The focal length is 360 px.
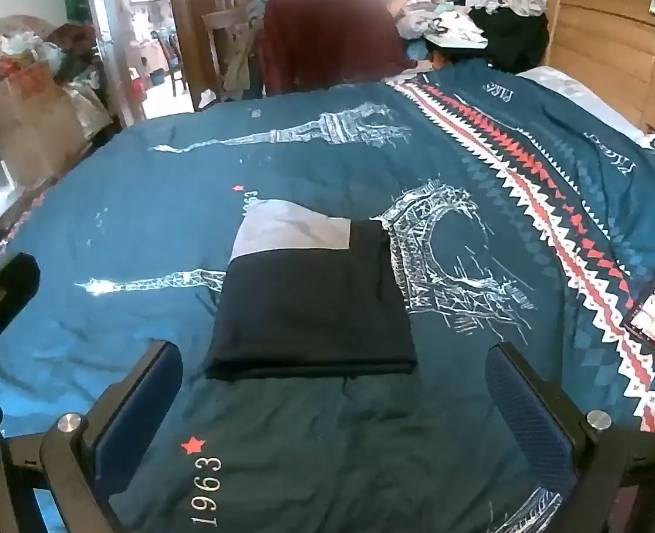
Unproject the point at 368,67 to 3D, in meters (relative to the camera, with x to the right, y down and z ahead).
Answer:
(0.171, -0.825, 1.345)

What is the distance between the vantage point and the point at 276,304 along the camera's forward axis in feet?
1.680

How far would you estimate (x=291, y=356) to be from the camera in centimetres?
44.6

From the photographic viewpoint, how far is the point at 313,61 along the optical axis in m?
1.387

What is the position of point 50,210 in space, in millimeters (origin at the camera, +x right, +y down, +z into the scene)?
(-785, -139, 794)

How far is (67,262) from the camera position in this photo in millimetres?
632

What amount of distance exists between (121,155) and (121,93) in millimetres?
1474

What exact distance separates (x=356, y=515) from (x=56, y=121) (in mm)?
2124

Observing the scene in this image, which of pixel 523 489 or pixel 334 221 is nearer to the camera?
pixel 523 489

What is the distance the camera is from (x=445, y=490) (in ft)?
1.008

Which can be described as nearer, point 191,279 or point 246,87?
point 191,279

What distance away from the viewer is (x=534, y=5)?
3.299 feet

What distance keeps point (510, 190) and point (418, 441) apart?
0.506 meters

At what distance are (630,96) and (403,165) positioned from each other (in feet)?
2.597

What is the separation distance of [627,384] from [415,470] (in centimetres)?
27.9

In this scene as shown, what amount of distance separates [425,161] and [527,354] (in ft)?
1.631

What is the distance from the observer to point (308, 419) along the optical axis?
0.387 m

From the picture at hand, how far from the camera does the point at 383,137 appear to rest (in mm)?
878

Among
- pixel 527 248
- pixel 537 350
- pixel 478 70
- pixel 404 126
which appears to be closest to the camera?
pixel 537 350

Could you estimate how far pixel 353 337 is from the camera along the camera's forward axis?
1.516 ft

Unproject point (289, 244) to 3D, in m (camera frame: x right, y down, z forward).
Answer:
(-0.061, -0.035, 0.587)

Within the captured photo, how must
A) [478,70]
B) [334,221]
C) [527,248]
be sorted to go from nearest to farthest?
[527,248] → [334,221] → [478,70]

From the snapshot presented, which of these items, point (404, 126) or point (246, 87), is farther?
point (246, 87)
